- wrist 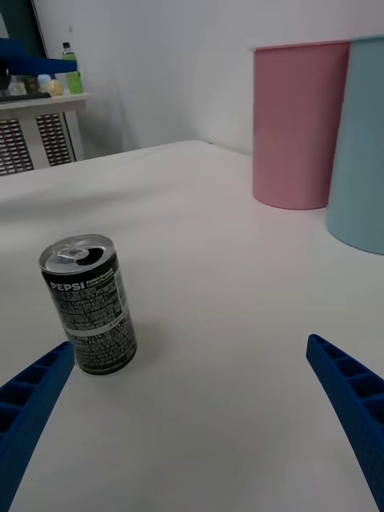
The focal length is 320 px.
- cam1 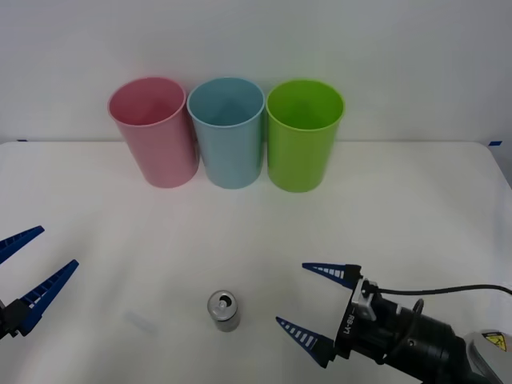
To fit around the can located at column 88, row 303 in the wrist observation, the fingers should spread 49 millimeters.
